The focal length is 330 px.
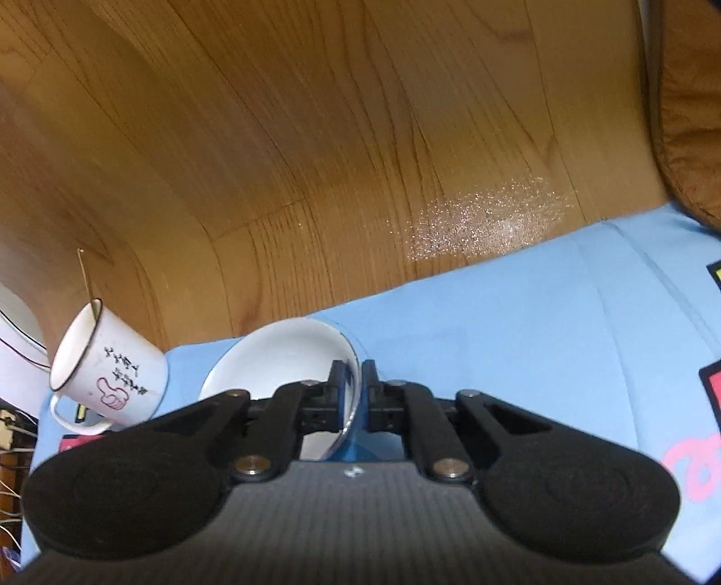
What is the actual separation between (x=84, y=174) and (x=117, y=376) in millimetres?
174

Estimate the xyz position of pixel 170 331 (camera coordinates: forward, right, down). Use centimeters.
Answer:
(29.4, -17.6, 4.2)

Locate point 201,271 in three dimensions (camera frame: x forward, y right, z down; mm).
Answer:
(278, -133, -15)

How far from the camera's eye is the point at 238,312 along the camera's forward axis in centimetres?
26.5

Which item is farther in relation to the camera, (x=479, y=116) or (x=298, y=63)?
(x=479, y=116)

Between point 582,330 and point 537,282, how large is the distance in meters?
0.04

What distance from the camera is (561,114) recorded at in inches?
7.04

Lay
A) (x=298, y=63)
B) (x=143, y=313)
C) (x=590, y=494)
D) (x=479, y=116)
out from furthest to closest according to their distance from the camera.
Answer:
(x=143, y=313) > (x=479, y=116) > (x=298, y=63) > (x=590, y=494)

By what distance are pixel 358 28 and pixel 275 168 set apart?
0.11 m

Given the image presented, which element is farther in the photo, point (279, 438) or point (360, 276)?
point (360, 276)

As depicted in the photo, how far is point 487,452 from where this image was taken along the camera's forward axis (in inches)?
2.48

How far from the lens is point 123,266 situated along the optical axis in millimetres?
291

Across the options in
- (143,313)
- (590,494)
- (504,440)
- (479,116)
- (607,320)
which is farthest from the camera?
(143,313)

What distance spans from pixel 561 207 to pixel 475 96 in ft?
0.32

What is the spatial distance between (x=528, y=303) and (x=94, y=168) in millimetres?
331

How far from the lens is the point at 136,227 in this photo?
0.851 ft

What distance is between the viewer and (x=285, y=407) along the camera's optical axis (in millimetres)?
82

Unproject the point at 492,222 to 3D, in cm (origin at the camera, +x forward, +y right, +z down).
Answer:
(22.1, 10.0, -4.7)

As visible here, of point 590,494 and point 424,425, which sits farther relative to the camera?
point 424,425

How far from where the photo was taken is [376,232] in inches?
9.33

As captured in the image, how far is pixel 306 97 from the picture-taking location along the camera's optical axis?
7.21 inches

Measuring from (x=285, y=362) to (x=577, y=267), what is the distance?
0.579ft

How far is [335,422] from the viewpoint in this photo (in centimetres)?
9.1
